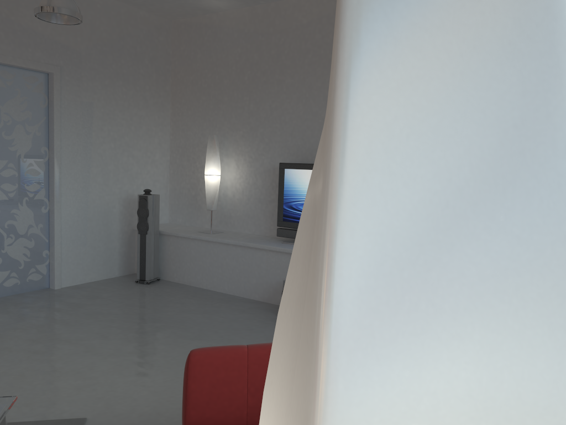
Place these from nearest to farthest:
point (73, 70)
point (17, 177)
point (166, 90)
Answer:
point (17, 177) < point (73, 70) < point (166, 90)

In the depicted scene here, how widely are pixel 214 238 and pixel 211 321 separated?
129 centimetres

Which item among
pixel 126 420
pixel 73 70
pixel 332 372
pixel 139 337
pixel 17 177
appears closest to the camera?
pixel 332 372

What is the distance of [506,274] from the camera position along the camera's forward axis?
29cm

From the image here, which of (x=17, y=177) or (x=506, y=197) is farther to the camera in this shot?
(x=17, y=177)

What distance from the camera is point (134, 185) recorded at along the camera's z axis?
6565 mm

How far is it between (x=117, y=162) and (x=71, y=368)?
3318 millimetres

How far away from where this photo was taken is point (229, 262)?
577 centimetres

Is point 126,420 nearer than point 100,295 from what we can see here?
Yes

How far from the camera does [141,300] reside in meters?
5.39

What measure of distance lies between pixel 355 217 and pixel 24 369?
391 centimetres

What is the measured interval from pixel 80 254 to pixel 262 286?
230 cm

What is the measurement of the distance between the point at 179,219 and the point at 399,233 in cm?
691

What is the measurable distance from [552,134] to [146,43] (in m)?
6.92

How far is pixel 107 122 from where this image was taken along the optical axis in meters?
6.14

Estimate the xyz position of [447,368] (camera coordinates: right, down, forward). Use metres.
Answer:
(0.10, 0.09, 0.28)

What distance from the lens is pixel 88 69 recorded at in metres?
5.85

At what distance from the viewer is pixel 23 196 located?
17.8 ft

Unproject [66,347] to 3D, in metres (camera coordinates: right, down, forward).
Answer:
(-1.75, 1.09, 3.97)

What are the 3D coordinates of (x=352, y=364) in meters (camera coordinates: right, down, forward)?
(0.04, 0.09, 0.28)

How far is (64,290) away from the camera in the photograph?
5.70 meters

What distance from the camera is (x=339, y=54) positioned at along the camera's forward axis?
0.30m

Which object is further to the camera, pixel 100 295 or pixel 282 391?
pixel 100 295
